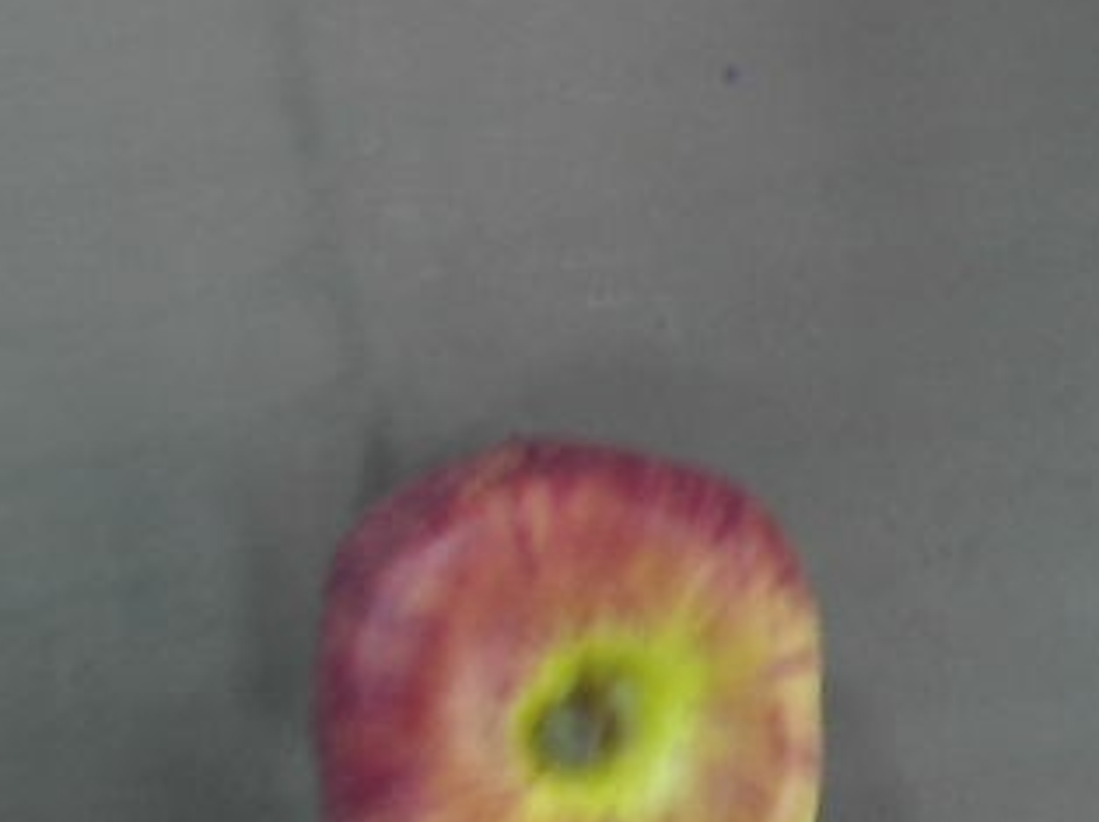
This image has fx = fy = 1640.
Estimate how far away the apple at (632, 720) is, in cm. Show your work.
Real size ≈ 5.8 cm
Edge pixels: (316, 720), (820, 720)
Size in pixels = 820 - 316 = 504 px
Depth = focal length × real size / size in pixels = 1640 × 5.8 / 504 = 18.9 cm
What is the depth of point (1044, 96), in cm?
23.7
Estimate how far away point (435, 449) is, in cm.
24.1
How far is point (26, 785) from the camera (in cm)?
24.5
